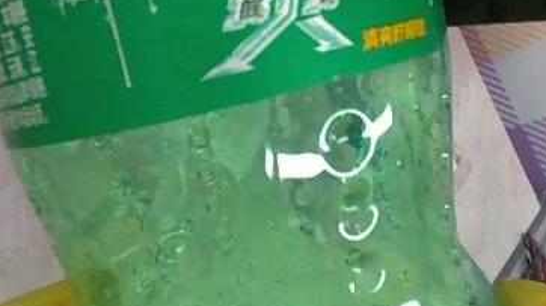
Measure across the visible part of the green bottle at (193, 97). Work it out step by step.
Real size ≈ 5.5 cm
Edge pixels: (11, 147), (443, 29)
Size in pixels = sqrt((443 - 11)^2 + (147 - 29)^2) = 448 px
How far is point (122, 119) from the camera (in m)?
0.06
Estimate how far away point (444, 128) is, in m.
0.08
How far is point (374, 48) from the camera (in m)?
0.07
